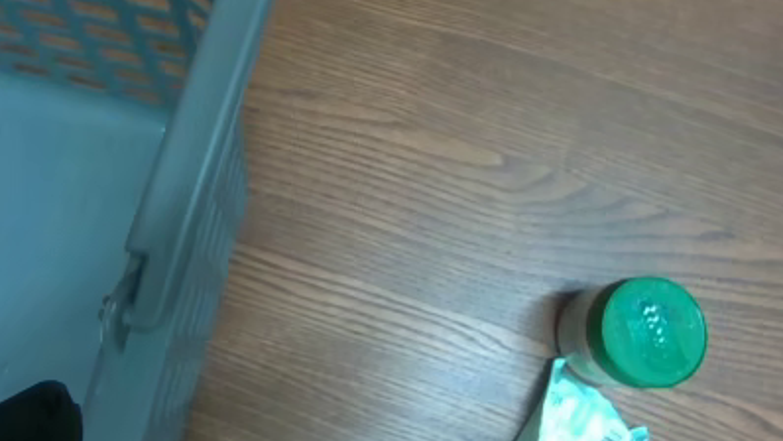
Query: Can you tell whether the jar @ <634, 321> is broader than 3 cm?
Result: Yes.
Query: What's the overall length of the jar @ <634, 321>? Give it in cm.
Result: About 9.6 cm.
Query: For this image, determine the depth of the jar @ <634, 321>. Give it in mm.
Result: 373 mm.
